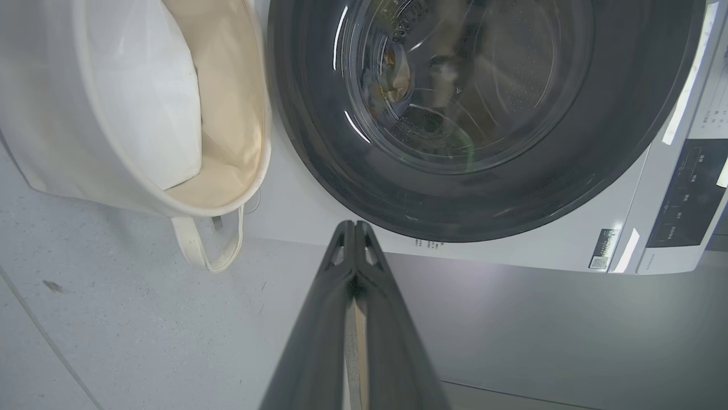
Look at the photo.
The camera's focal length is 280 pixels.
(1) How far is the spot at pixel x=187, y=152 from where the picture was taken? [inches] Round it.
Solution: 12 in
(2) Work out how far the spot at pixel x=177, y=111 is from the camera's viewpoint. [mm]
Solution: 283 mm
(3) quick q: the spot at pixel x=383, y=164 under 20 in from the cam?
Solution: yes
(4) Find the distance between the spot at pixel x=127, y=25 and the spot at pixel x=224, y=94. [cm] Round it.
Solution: 11 cm
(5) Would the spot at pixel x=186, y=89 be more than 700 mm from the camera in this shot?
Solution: no
